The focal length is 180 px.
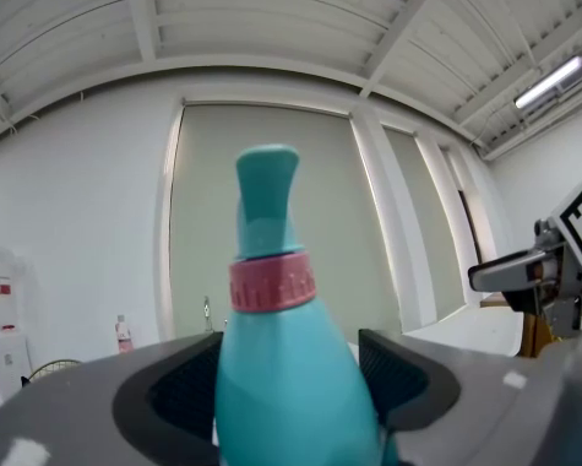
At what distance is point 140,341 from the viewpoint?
61.5cm

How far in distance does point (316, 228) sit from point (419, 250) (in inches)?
31.14

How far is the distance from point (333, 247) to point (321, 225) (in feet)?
0.554

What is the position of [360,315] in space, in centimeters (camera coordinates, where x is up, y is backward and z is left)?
(-54.4, -111.3, -46.5)

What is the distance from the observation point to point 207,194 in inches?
42.83

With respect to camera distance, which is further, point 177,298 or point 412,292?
point 412,292

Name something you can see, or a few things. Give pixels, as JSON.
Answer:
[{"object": "spray bottle", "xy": [288, 405]}]

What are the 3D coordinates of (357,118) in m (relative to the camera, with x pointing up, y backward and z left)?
(1.100, -1.574, -0.629)

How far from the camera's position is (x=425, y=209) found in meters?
1.579

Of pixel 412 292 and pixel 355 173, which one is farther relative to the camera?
pixel 355 173

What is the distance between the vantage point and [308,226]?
1.201 metres

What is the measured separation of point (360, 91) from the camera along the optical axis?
4.988 feet

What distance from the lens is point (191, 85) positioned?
1.135m

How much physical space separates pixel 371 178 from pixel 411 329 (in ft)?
4.015

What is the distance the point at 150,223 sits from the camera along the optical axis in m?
0.789

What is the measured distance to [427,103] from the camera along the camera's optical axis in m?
1.643

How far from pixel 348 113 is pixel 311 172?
88.9cm
